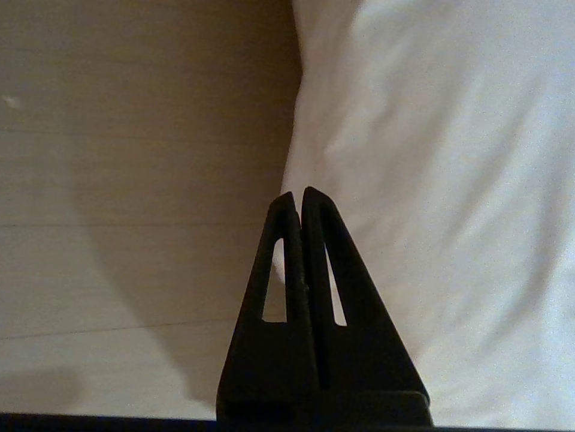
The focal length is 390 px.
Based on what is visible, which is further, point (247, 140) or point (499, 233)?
point (247, 140)

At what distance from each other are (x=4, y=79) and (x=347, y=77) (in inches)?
27.58

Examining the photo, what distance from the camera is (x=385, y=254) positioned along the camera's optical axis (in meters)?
0.284

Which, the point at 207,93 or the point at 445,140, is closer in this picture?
the point at 445,140

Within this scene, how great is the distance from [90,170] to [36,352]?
1.066 ft

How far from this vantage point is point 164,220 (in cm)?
74.2

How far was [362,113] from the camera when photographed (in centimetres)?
31.9

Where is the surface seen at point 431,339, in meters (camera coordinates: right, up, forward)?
(0.101, -0.087, 0.276)

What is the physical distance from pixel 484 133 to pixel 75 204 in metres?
0.656

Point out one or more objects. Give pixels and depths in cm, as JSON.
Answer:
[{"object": "floor", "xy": [60, 180], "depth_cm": 68.0}]

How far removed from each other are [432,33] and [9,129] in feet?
2.356

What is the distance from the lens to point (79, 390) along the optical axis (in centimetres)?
58.6

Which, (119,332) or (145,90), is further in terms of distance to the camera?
(145,90)

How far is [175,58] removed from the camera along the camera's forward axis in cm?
85.8

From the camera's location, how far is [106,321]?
25.23 inches

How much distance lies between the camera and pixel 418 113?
289 mm

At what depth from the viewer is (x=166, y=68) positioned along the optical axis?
0.841m

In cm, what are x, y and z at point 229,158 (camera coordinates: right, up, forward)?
(-12.4, 12.4, 83.3)
